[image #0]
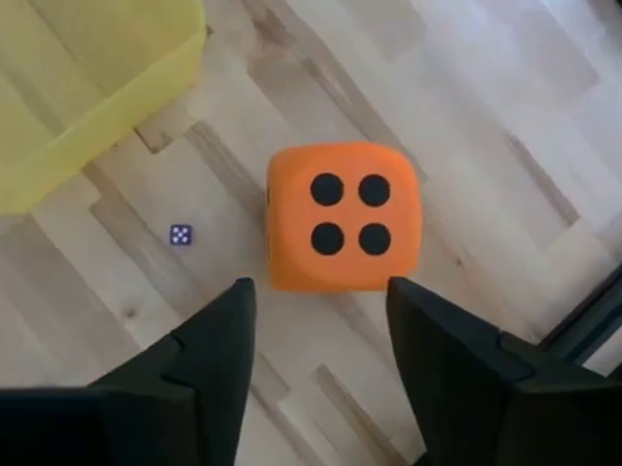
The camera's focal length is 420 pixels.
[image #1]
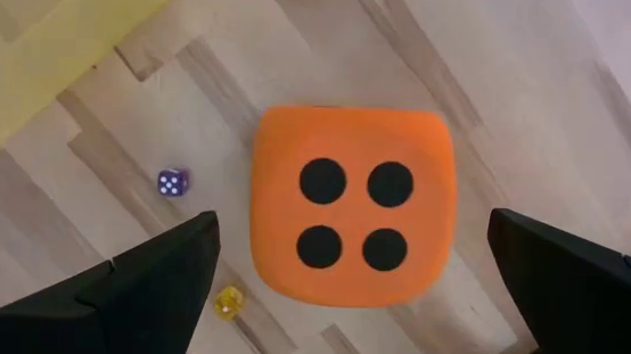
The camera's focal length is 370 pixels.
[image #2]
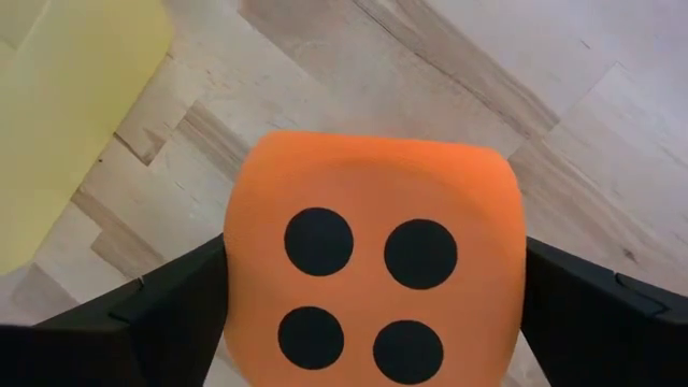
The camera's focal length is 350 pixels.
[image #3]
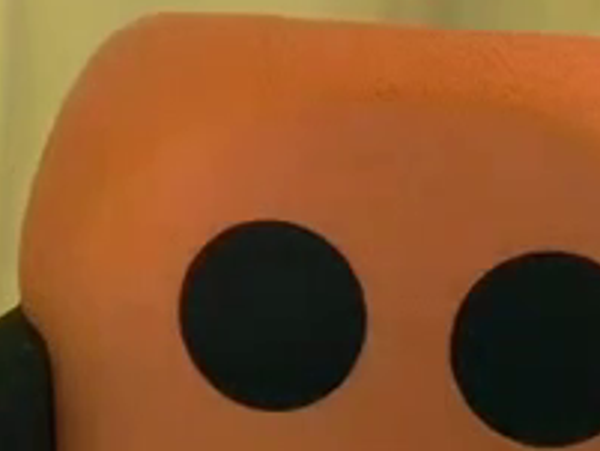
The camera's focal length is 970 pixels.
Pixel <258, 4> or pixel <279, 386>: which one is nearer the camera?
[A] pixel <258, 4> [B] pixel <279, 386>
B
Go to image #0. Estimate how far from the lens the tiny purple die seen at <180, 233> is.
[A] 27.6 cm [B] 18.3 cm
A
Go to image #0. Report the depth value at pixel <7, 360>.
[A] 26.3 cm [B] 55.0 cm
A
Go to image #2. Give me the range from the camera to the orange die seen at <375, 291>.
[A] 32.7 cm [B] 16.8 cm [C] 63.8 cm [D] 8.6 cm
D
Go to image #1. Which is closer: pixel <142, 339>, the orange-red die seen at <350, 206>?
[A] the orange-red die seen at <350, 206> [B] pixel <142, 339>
B
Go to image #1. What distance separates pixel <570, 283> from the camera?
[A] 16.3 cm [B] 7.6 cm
B
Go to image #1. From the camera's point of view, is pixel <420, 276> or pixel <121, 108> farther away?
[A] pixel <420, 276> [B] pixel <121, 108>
B
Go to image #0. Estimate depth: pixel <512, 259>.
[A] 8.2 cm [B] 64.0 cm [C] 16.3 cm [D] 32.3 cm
D
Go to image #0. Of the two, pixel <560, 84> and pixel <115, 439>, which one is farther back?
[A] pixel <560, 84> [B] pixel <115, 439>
A
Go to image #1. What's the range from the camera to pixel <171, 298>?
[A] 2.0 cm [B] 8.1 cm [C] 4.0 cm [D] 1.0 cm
B
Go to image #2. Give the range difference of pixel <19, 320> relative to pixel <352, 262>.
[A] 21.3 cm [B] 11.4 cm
B
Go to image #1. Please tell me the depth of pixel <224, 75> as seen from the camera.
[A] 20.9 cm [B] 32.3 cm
A
